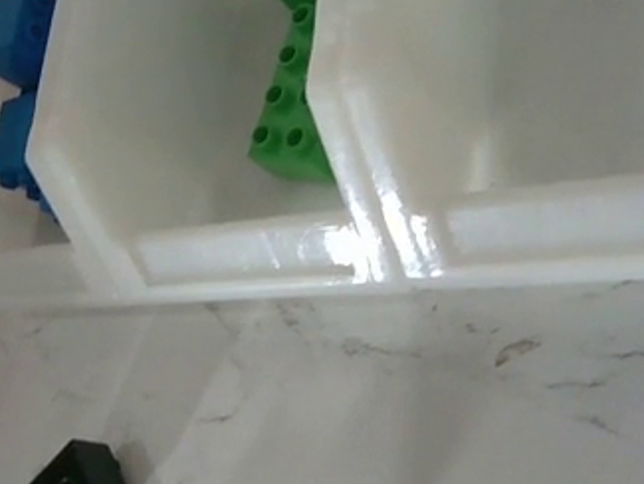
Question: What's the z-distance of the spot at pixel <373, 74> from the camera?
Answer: 21 cm

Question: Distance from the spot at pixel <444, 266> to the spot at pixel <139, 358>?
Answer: 16 cm

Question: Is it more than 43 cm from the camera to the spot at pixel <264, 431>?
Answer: No

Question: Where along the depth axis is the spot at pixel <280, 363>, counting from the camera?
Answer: 29 cm

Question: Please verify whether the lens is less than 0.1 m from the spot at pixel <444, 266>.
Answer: No

